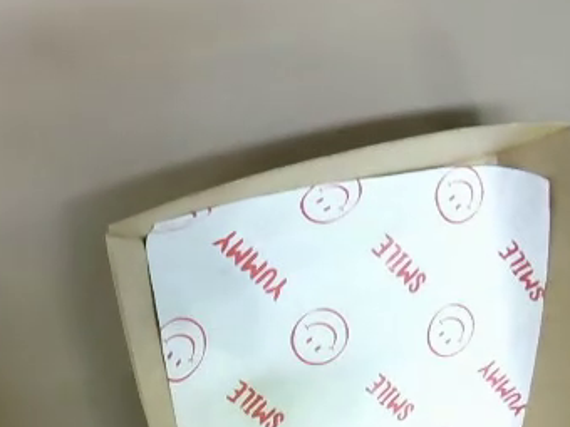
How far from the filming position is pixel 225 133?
0.163 metres

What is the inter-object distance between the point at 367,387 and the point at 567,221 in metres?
0.079

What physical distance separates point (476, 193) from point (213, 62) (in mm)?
85

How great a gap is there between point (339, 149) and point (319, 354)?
2.34 inches

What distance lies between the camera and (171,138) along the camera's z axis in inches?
6.29

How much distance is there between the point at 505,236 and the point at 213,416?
103 mm

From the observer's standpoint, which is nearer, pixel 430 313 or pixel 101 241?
pixel 101 241

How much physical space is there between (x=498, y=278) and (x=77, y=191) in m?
0.127

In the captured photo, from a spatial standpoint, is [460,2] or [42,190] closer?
[42,190]

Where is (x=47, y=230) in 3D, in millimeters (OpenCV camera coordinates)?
(-63, 4, 153)

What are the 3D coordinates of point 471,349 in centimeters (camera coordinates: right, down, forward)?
(6.1, 4.2, 18.6)

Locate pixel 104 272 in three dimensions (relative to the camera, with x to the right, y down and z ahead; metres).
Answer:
(-0.049, 0.016, 0.159)

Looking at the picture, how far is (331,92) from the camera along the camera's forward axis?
17.0cm

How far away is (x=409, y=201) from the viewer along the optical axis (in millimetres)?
171

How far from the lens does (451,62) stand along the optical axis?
0.179 metres

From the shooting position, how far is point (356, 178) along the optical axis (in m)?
0.164

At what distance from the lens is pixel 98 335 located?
16.0cm

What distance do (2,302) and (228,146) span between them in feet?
0.248

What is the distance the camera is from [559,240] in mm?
174

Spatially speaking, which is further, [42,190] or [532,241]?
[532,241]

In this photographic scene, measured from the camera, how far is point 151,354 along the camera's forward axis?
155 millimetres
